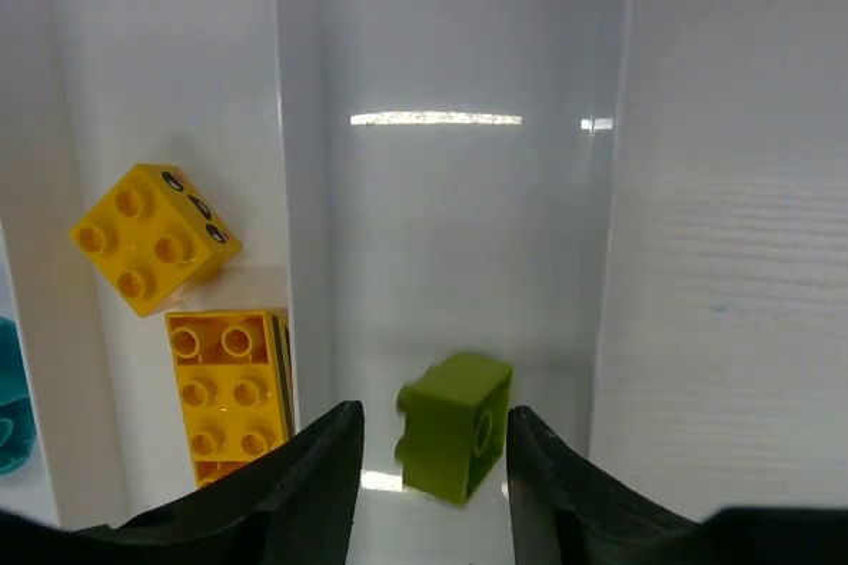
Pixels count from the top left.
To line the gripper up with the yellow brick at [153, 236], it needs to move 3.1 inches left.
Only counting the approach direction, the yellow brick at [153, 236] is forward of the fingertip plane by 1.6 inches.
